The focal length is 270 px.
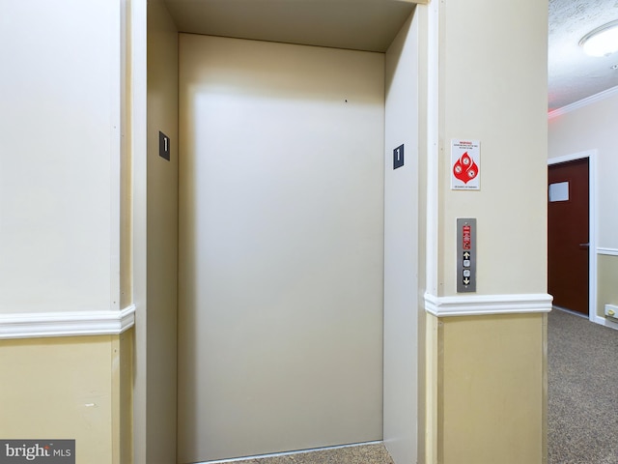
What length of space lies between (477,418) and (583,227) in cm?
361

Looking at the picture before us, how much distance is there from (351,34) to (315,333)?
1.59m

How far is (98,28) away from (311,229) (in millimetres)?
1180

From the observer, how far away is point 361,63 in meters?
1.53

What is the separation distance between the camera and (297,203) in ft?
4.91

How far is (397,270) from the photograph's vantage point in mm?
1402

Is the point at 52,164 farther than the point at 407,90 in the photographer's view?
No

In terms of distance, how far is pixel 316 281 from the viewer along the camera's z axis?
152cm

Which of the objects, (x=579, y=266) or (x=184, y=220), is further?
(x=579, y=266)

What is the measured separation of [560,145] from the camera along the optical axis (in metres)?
3.65

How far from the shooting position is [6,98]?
0.96m

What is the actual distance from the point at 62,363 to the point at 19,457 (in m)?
0.36

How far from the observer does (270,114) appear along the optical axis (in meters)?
1.47

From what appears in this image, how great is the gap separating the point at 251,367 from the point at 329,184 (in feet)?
3.57

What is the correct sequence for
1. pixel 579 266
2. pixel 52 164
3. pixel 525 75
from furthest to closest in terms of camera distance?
pixel 579 266
pixel 525 75
pixel 52 164

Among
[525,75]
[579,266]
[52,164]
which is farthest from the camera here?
[579,266]

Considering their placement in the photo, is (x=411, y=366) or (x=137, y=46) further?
(x=411, y=366)

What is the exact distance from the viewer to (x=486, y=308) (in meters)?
1.18

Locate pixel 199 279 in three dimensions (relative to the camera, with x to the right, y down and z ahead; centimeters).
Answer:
(-58, 25, 143)

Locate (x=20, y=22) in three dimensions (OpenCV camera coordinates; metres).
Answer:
(-1.01, -0.74, 0.96)

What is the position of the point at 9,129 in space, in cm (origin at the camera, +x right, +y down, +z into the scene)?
(-106, -36, 96)

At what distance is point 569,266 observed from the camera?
3645 mm

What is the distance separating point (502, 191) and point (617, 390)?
6.91 feet
